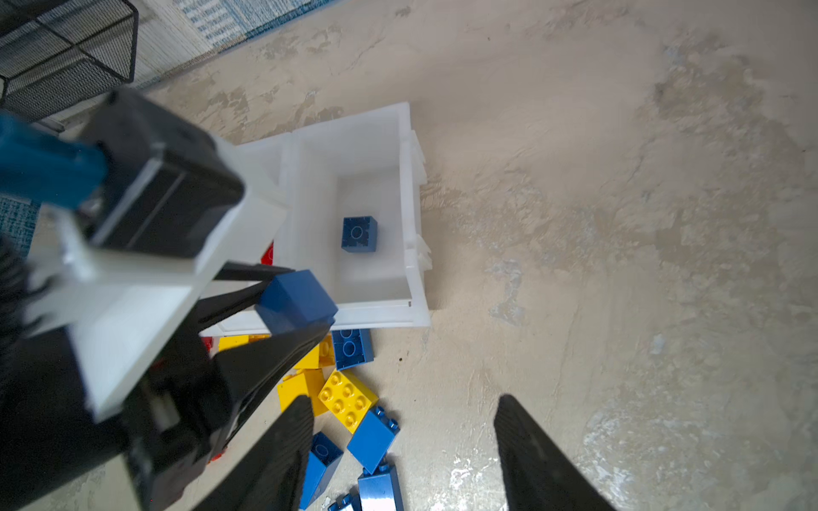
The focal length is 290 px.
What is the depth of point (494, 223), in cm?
28.8
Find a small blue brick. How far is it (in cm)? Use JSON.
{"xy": [350, 341], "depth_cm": 28.2}
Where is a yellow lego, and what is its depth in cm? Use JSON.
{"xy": [347, 398], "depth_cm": 27.1}
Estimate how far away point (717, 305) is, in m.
0.23
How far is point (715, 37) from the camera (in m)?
0.27
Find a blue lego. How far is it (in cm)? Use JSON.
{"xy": [359, 240], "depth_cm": 30.1}
